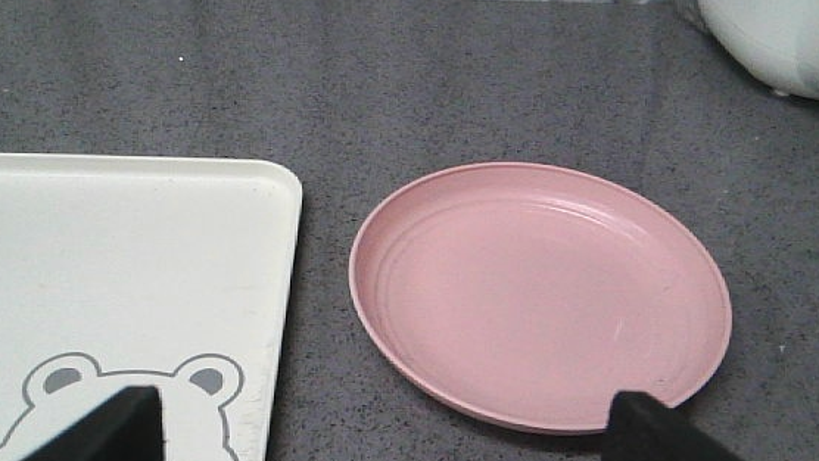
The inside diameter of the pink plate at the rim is 0.190 metres.
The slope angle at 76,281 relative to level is 1°.
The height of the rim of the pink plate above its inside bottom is 0.021 metres.
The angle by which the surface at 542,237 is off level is 4°.
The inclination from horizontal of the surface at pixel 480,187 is 34°.
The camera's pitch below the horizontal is 40°.
